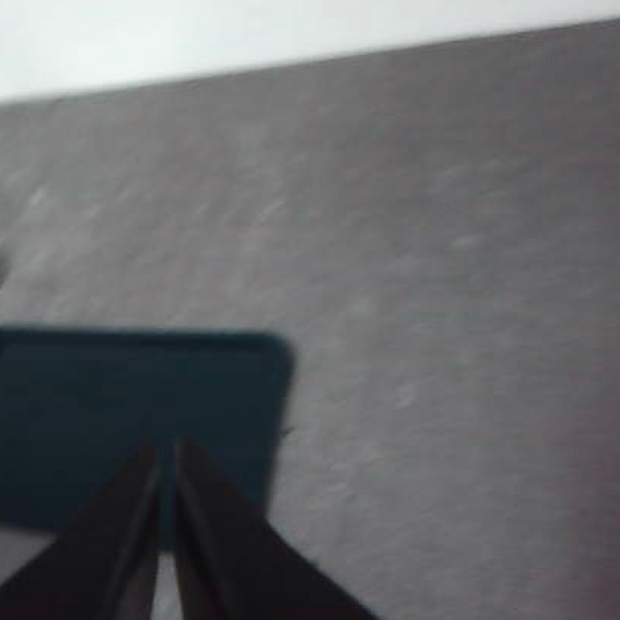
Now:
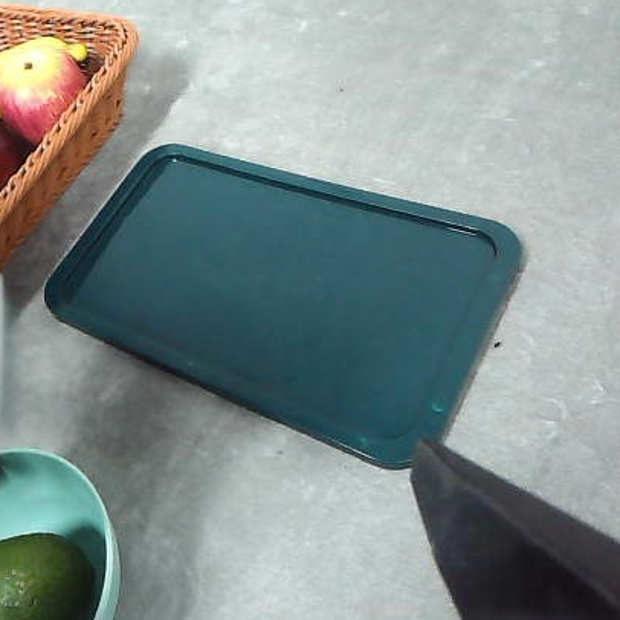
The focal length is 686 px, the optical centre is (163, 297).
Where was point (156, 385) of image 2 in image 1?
[16, 548]
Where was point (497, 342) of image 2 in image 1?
[288, 429]
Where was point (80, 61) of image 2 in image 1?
out of view
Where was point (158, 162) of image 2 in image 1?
out of view
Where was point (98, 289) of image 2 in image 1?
out of view
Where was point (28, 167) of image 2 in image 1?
out of view
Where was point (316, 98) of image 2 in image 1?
[114, 265]
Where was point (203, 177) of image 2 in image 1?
[31, 350]
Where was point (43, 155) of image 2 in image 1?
out of view
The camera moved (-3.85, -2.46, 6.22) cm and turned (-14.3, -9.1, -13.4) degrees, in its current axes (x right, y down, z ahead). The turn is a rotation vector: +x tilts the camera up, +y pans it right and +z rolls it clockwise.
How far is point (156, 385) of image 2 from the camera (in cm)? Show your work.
Match in image 1: (16, 548)
Lens distortion: small
Corrected for the turn = (16, 548) rotated by (14.3, 9.1, 13.4) degrees = (101, 339)
Disparity in x = 101 − 156 = -55 px
Pixels from centre = 101 − 163 = -62 px
Depth = (focal length × move right − pixels from centre × move ahead) / disparity = (686 × (-3.85) − (-62) × 6.22) / (-55) = (-2641.1 − (-385.64)) / (-55) = -2255.46 / (-55) = 41.0 cm
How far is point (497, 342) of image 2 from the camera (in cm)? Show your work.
Match in image 1: (288, 429)
Lens distortion: small
Corrected for the turn = (288, 429) rotated by (14.3, 9.1, 13.4) degrees = (385, 298)
Disparity in x = 385 − 497 = -112 px
Pixels from centre = 385 − 163 = 222 px
Depth = (focal length × move right − pixels from centre × move ahead) / disparity = (686 × (-3.85) − 222 × 6.22) / (-112) = (-2641.1 − 1380.84) / (-112) = -4021.94 / (-112) = 35.9 cm
